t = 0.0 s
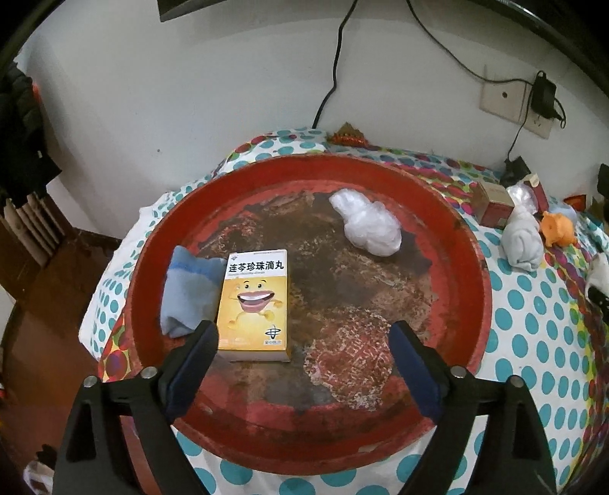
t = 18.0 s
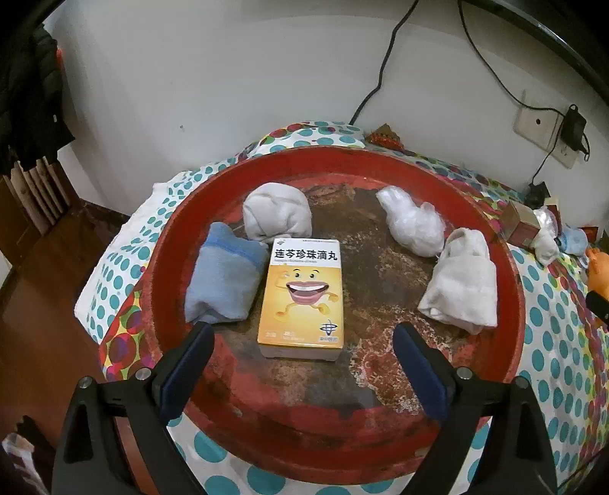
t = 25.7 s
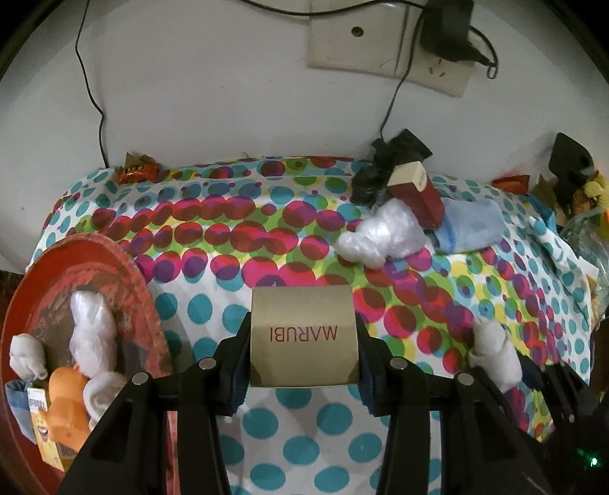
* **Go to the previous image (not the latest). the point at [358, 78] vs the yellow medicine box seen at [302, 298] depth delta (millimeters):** 171
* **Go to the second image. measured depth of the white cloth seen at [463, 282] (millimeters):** 144
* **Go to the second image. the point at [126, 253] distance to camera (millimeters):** 345
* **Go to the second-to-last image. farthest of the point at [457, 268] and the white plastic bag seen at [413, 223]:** white plastic bag seen at [413, 223]
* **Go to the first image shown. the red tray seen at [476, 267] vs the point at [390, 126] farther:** point at [390, 126]
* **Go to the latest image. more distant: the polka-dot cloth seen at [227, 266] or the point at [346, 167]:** point at [346, 167]
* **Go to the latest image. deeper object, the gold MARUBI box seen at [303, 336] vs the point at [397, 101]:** point at [397, 101]
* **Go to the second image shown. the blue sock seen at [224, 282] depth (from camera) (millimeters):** 148
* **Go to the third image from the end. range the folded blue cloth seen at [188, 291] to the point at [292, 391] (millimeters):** 108
